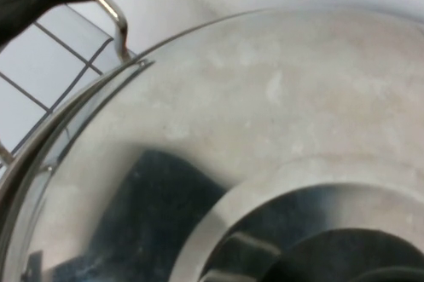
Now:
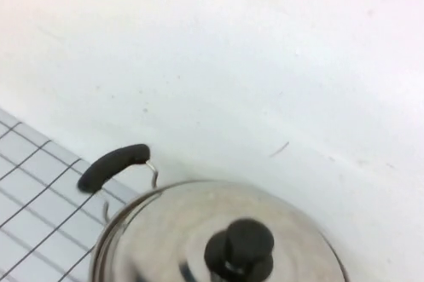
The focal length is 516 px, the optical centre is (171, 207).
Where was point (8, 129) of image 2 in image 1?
out of view
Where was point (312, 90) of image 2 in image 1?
out of view
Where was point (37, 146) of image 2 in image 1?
out of view
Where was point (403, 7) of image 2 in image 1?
out of view
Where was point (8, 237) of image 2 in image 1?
out of view
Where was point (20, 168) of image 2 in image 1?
out of view
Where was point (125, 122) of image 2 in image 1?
out of view
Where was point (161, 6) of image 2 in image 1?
out of view
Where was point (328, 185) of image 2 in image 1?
out of view
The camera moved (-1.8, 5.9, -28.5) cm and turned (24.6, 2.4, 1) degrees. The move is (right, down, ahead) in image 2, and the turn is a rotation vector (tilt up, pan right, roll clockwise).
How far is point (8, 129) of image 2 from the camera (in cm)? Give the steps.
Match in image 1: out of view, so can't triangulate
Depth by eye: about 65.6 cm
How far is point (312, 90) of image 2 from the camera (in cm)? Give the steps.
Match in image 1: out of view, so can't triangulate
Depth by eye: about 41.1 cm
